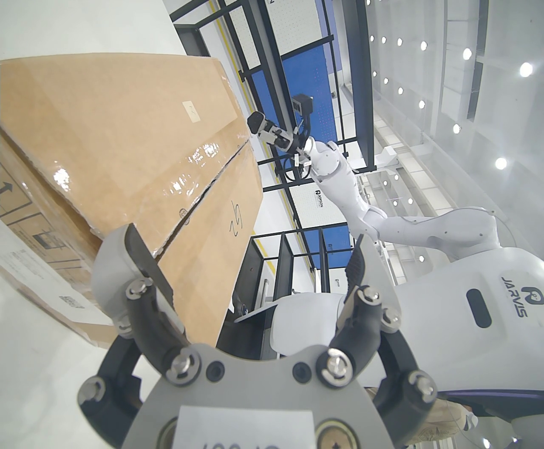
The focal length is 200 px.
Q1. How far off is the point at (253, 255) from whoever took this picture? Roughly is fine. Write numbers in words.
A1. Two hundred three centimetres

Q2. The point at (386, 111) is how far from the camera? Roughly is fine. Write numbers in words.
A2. Five hundred thirteen centimetres

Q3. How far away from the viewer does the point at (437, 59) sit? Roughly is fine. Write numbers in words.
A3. Three hundred fifty-seven centimetres

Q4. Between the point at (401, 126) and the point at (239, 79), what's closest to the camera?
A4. The point at (239, 79)

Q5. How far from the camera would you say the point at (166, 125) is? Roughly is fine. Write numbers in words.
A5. Fifteen centimetres

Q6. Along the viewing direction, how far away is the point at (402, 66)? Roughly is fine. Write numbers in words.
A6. Four hundred thirty-nine centimetres

